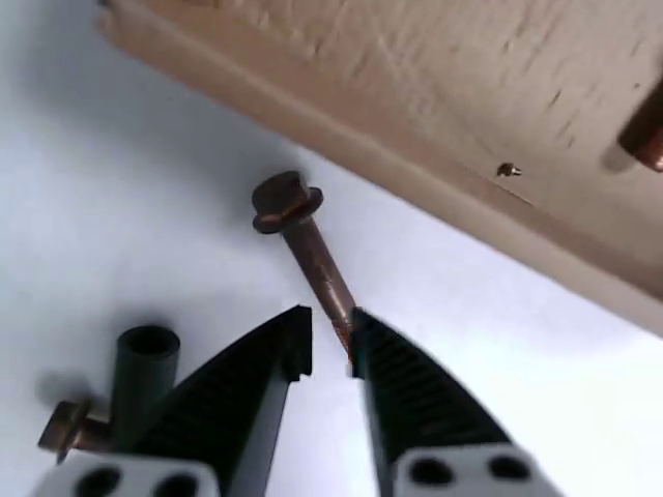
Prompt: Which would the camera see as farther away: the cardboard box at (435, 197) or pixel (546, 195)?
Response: pixel (546, 195)

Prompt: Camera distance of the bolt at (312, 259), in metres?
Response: approximately 0.138 m

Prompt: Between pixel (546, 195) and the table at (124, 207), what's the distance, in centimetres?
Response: approximately 12.8 cm

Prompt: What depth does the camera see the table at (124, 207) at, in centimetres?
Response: approximately 13.9 cm

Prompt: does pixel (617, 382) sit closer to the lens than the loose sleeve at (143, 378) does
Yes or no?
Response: no

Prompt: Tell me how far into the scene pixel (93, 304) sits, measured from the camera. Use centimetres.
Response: approximately 14.8 cm

